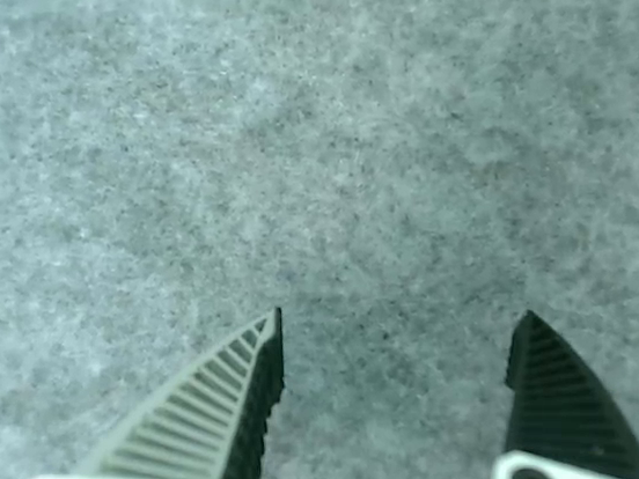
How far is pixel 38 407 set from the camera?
134mm

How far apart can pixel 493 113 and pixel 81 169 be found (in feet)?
0.355

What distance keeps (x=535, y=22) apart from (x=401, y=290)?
0.267ft

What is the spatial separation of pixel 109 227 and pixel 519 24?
0.396 feet

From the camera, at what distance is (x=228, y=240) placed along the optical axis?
5.36 inches

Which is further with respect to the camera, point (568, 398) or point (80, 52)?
point (80, 52)

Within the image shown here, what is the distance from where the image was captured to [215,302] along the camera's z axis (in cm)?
13.7

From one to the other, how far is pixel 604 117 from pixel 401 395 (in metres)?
0.095

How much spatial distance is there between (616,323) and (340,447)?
0.276 feet

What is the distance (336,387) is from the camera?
0.140m

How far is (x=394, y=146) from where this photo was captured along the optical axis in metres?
0.138

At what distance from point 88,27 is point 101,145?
1.15 inches

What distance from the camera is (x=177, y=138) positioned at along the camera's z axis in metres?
0.134

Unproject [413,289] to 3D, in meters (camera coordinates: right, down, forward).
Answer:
(0.025, 0.014, 0.140)

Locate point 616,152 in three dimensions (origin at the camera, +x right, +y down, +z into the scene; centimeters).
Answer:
(8.3, -2.4, 14.3)

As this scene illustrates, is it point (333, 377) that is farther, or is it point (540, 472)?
point (333, 377)

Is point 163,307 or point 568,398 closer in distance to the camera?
point 568,398

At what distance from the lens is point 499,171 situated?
141 millimetres

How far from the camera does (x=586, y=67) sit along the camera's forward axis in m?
0.141

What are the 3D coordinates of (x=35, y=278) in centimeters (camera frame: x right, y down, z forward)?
(-7.1, 1.0, 13.3)

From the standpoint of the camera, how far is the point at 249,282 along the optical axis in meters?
0.137
